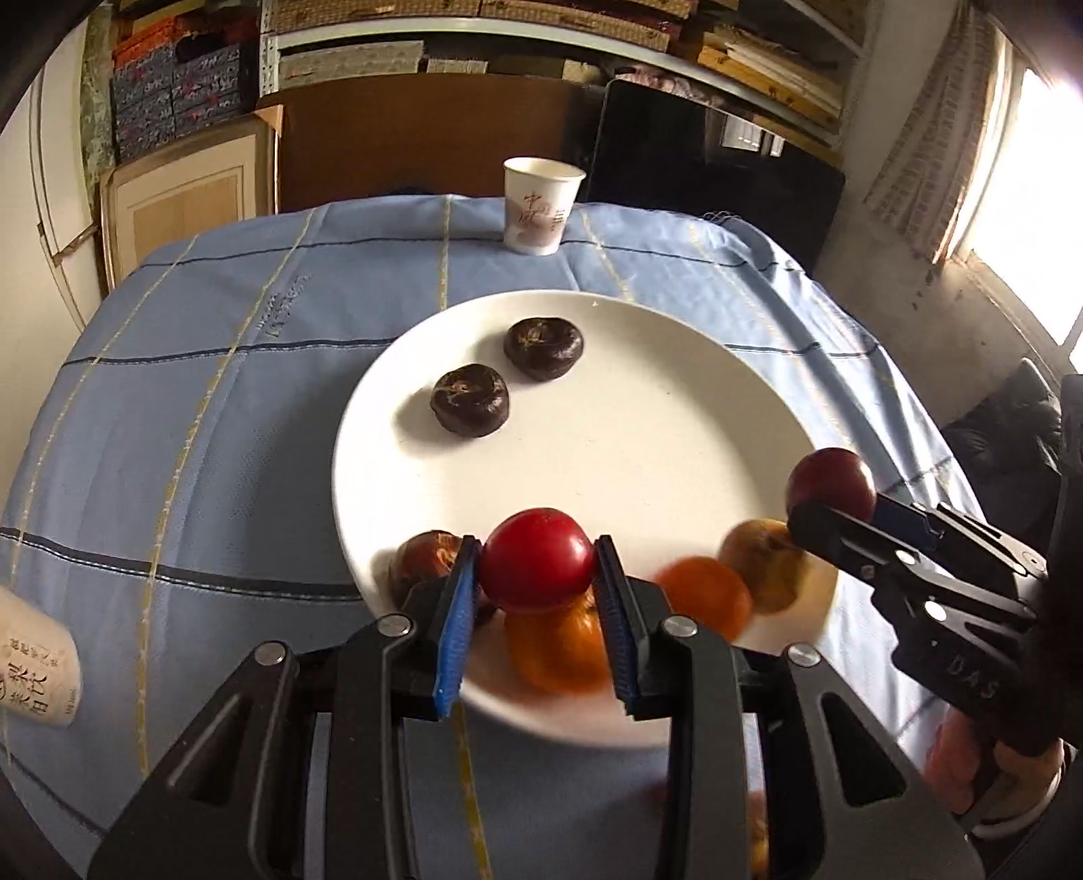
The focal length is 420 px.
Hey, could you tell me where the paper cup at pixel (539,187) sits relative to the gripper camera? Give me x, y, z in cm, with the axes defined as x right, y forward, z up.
(0.4, 31.0, 22.3)

